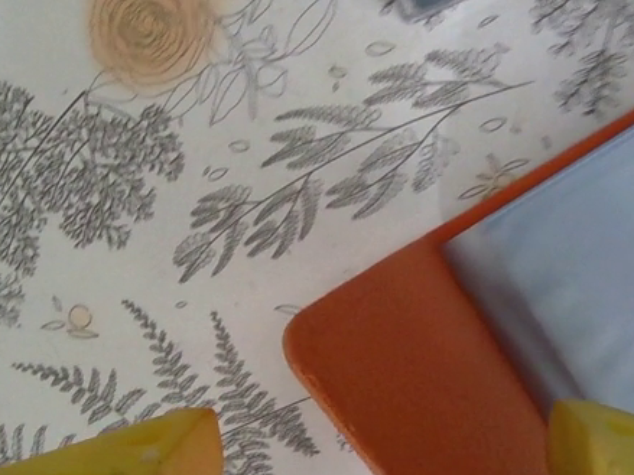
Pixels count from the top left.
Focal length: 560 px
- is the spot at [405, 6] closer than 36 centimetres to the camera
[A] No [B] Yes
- [B]
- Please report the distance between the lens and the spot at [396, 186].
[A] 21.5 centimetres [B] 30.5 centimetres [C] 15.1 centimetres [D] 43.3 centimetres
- [C]
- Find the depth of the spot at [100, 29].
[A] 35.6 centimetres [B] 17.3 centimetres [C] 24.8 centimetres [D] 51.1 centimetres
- [B]
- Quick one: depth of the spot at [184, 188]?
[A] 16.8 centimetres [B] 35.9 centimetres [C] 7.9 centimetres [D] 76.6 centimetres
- [A]
